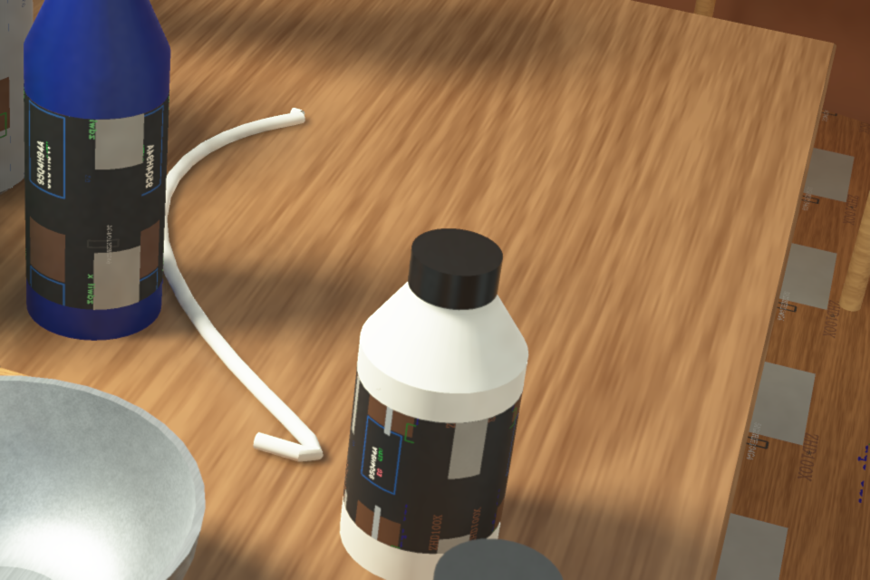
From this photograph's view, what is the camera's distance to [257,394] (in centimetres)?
69.1

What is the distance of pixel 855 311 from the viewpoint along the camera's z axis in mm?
2266

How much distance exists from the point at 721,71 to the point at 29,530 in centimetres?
55.6

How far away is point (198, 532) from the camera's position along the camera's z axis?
0.541m

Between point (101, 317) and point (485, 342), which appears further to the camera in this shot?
point (101, 317)

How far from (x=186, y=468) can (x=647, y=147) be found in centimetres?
42.3

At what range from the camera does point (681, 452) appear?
2.287 ft

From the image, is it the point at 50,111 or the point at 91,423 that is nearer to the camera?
the point at 91,423

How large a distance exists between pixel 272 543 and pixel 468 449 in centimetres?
8.7

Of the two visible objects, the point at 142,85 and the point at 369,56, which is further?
the point at 369,56

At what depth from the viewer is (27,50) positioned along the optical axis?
0.667 metres

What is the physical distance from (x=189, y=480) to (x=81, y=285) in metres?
0.163

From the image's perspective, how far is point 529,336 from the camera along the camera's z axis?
29.78 inches

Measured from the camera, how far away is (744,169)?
91.4 centimetres

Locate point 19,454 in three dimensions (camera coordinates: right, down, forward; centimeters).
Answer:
(-14.2, 5.6, 60.4)

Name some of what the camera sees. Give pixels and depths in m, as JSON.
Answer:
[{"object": "bottle", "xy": [433, 410], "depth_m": 0.574}]

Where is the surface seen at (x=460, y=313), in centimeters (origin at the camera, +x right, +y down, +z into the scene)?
(0.8, 0.7, 57.1)

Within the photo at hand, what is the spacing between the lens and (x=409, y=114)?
3.036 feet
